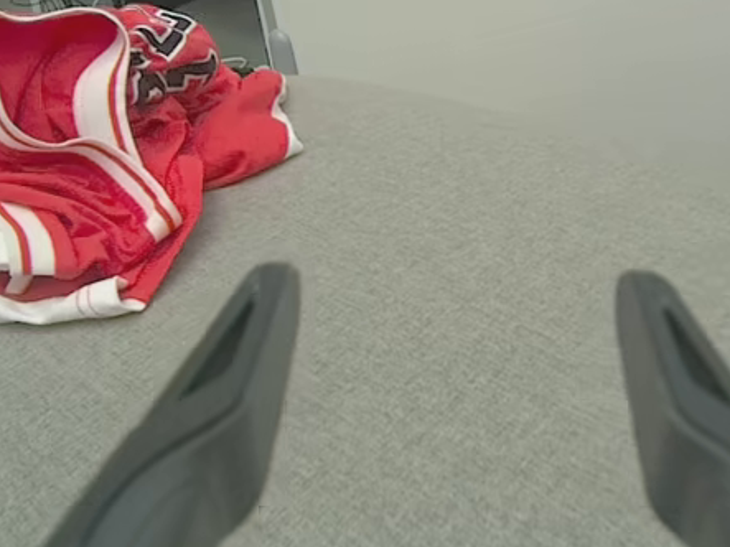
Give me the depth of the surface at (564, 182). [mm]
390 mm

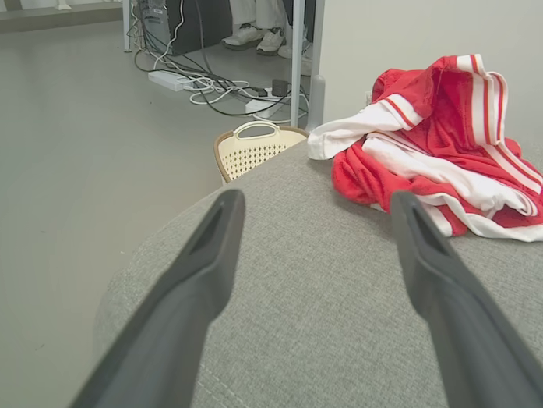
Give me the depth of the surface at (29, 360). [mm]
745 mm

